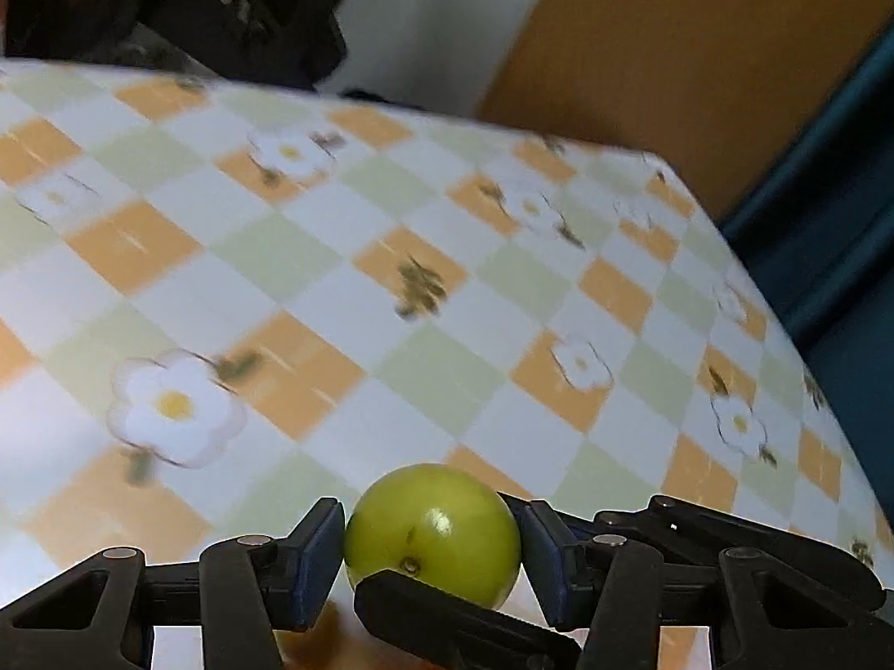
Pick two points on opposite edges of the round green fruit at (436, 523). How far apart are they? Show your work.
Actual span ≈ 3.2 cm
Opposite edges: (426, 584), (446, 465)
Apparent span = √((446 − 426)² + (584 − 465)²) = 121 px
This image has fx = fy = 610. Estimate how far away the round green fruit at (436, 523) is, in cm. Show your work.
Distance from the camera = focal length × actual span / apparent span = 610 × 3.2 / 121 = 16.1 cm
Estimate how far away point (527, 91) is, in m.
0.587
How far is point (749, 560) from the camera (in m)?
0.088
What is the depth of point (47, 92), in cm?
31.8
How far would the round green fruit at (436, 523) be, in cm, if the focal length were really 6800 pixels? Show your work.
Distance from the camera = focal length × actual span / apparent span = 6800 × 3.2 / 121 = 179.8 cm
